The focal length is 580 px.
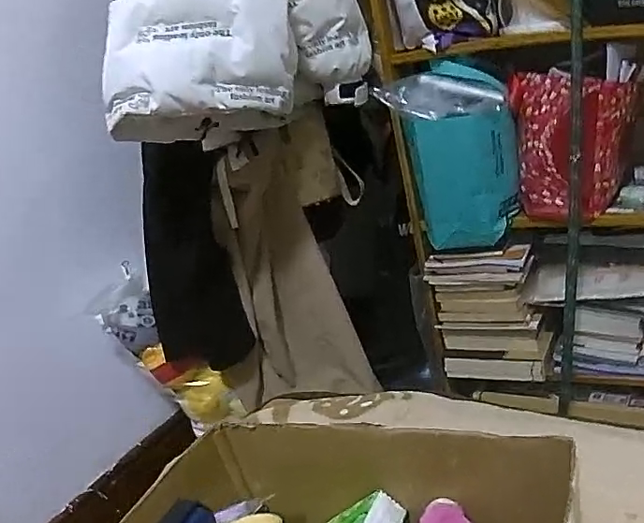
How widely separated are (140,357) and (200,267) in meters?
0.256

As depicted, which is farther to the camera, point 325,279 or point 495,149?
point 325,279

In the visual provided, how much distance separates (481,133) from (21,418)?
1.053m

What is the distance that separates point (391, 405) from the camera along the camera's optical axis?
57.5cm

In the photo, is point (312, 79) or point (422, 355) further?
point (422, 355)

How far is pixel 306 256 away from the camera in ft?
3.691

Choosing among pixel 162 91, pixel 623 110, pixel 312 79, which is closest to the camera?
pixel 162 91

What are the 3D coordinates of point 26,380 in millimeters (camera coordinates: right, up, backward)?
(-634, -218, -1085)

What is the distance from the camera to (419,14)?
936 millimetres

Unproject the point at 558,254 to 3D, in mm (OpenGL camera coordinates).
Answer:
(432, 18, -1003)

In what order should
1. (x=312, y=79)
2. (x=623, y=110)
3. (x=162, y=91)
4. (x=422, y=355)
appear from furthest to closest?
(x=422, y=355) > (x=312, y=79) > (x=623, y=110) > (x=162, y=91)

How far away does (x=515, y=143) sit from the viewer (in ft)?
3.093

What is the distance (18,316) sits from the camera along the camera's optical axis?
3.538 ft

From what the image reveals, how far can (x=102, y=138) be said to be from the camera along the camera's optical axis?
1.214 meters

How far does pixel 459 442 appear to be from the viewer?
1.015ft

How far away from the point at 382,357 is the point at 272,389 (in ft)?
0.804

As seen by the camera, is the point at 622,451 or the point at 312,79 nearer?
the point at 622,451

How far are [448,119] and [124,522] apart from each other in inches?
30.86

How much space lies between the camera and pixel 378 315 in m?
1.228

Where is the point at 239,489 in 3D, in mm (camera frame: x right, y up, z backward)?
(-67, -163, -400)

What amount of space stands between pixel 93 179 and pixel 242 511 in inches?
40.52

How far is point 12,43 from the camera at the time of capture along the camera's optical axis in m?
1.042

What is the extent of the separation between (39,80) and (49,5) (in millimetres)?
177
